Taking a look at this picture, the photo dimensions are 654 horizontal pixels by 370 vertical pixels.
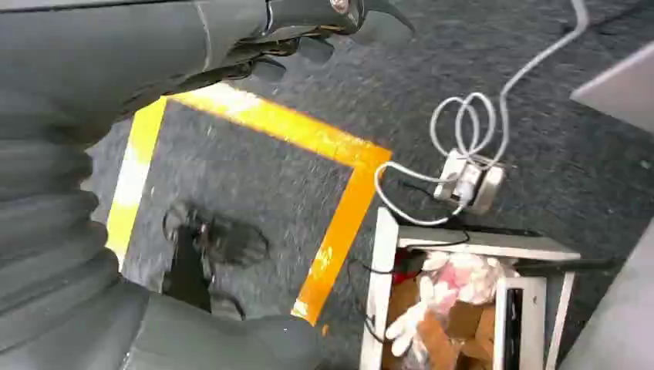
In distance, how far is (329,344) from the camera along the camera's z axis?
797 millimetres

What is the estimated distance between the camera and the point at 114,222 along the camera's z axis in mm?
748
